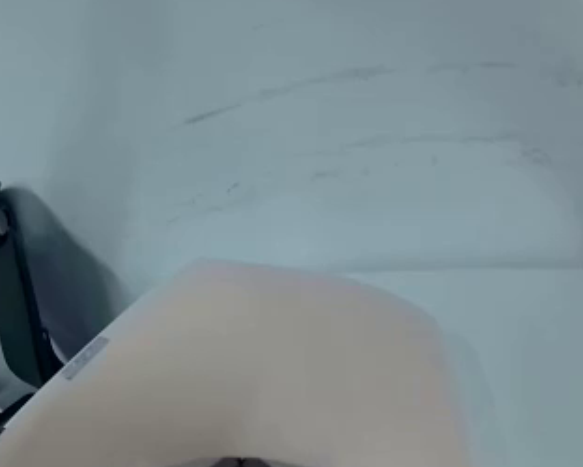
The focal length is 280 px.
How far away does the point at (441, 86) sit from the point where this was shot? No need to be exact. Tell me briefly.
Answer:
40 centimetres from the camera.
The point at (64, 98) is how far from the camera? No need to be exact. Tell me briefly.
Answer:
Approximately 50 centimetres.
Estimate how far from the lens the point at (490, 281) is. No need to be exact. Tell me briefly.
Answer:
44 centimetres.
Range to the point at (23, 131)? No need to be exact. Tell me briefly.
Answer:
Roughly 54 centimetres from the viewpoint.
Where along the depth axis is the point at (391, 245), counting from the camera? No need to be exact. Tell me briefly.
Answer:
Looks like 49 centimetres.
